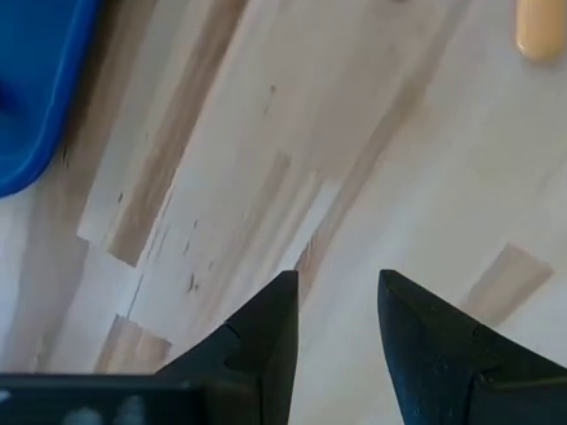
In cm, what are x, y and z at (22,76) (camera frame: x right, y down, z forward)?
(-15.1, -7.8, 24.9)

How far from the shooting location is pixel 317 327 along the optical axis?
0.262 m

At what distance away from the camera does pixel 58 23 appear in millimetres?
236

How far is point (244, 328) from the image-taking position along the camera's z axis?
72 millimetres

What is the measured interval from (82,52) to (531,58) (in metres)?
0.223

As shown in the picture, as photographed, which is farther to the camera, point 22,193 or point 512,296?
point 22,193

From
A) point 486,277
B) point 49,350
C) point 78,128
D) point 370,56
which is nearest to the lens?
point 370,56

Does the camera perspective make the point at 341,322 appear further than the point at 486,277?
Yes

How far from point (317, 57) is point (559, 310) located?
0.195 m

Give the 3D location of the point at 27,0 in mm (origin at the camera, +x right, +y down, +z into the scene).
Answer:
(-139, -116, 236)

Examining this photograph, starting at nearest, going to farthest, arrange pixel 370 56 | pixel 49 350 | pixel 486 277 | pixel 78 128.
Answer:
pixel 370 56 < pixel 486 277 < pixel 78 128 < pixel 49 350

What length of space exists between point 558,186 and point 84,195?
27.3 centimetres

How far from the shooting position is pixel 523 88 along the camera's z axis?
199mm

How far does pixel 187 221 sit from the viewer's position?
0.259 meters

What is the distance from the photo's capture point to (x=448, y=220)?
0.741 feet

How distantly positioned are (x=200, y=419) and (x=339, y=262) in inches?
8.44

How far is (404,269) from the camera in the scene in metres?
0.239

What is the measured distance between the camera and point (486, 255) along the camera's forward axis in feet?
0.744

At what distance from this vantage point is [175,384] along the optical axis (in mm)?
35

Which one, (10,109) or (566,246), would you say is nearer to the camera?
(566,246)

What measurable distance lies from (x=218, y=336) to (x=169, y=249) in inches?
8.12

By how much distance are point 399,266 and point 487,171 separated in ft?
0.233

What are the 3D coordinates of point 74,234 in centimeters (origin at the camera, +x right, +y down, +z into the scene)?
(-13.6, 1.4, 27.8)
